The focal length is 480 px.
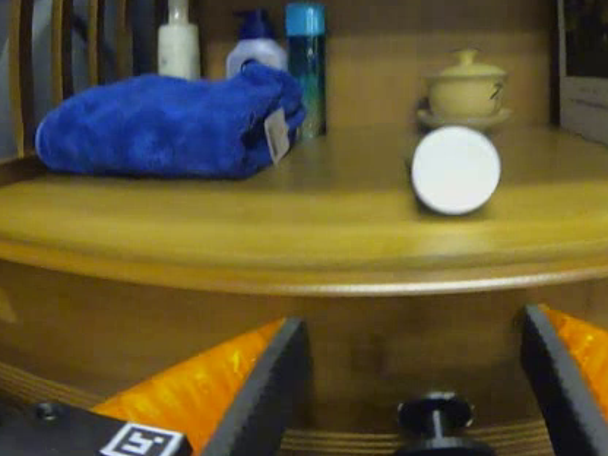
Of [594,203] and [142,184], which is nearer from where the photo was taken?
[594,203]

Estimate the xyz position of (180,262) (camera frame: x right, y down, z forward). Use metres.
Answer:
(-0.048, 0.016, 0.180)

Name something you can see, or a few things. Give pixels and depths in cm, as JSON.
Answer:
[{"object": "lidded tea bowl", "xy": [466, 91], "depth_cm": 39.7}, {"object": "white pump bottle", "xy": [179, 29], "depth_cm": 46.8}, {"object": "folded blue towel", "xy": [171, 126], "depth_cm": 29.6}, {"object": "white cylinder", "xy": [458, 170], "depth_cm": 19.9}, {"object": "blue-capped bottle", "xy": [256, 44], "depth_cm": 45.6}]

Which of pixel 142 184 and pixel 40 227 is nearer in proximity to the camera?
pixel 40 227

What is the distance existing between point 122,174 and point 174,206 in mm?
93

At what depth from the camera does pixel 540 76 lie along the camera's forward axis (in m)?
0.468

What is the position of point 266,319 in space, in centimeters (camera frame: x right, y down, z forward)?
(-1.4, 3.8, 17.2)

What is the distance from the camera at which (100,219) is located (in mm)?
231

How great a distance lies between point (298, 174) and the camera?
31.3 centimetres

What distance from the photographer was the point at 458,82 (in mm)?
396

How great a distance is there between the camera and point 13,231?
0.209 m

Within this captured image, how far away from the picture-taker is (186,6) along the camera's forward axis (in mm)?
468

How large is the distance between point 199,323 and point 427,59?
1.430 ft

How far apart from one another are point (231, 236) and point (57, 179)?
0.195 m

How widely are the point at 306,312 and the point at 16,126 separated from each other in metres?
0.284

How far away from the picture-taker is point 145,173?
0.312 meters

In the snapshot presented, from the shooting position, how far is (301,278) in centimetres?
16.7

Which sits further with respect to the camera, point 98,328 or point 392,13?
point 392,13
